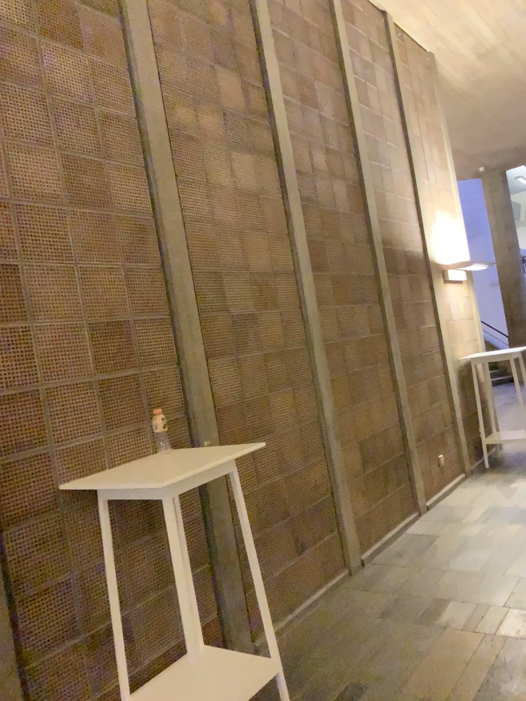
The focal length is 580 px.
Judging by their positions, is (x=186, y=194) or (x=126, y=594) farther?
(x=186, y=194)

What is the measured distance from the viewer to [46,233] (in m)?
2.46

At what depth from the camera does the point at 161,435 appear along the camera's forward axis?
275 centimetres

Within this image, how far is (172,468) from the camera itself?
7.70 ft

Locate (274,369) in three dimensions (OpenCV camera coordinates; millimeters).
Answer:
(76, 166, 3619)

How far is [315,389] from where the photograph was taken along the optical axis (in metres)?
3.94

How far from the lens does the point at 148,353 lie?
281cm

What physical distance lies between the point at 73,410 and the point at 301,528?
5.84 feet

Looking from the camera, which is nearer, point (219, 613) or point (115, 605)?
point (115, 605)

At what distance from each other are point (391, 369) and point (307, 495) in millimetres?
1642

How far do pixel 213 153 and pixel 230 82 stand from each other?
22.1 inches

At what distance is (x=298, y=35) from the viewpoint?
447 centimetres

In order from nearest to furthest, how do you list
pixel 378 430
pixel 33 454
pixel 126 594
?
pixel 33 454 < pixel 126 594 < pixel 378 430

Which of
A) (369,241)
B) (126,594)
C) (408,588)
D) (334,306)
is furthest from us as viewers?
(369,241)

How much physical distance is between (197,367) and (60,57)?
158 centimetres

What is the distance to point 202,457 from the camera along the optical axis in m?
2.45

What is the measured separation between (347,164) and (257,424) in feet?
8.36

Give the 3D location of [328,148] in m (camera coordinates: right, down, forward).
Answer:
(0.53, -1.54, 4.61)

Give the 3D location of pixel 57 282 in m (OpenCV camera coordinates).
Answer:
(-0.86, -0.26, 2.47)

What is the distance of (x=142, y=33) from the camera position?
10.0 feet

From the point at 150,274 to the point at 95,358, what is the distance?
562mm

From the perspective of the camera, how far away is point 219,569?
9.56 ft

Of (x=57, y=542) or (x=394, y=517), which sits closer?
(x=57, y=542)
